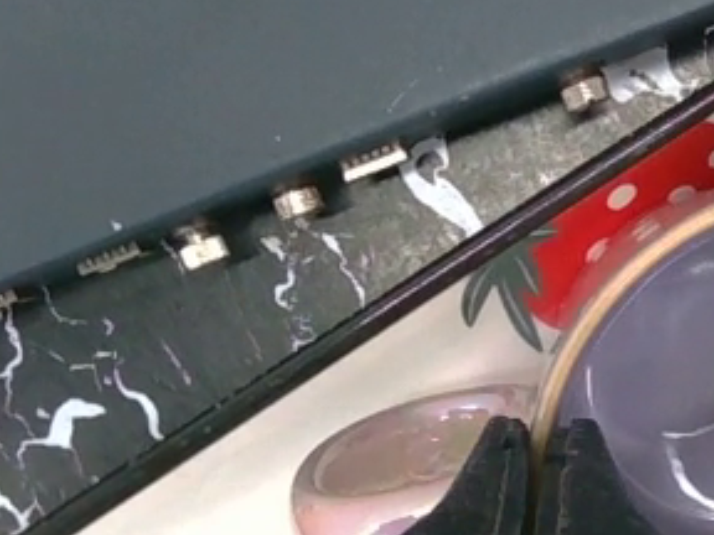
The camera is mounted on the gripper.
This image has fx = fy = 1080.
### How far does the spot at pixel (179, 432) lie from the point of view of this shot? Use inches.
Around 10.2 in.

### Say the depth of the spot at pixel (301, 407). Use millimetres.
The spot at pixel (301, 407) sits about 262 mm away.

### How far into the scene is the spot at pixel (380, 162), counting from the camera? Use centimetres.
23.9 cm.

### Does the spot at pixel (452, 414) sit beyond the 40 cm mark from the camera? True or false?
false

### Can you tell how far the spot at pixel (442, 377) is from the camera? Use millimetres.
That's 258 mm.

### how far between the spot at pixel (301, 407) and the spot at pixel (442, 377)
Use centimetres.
Somewhere around 3.4 cm.

